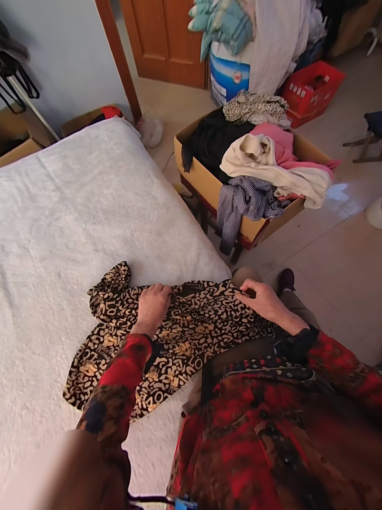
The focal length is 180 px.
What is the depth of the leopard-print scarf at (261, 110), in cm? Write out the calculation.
Endpoints: (223, 105), (286, 113)
Physical span ≈ 21.8 cm
Span in the image = sqrt((286 - 223)^2 + (113 - 105)^2) = 64 px
Distance = focal length * physical span / span in the image = 180 * 21.8 / 64 = 61.3 cm
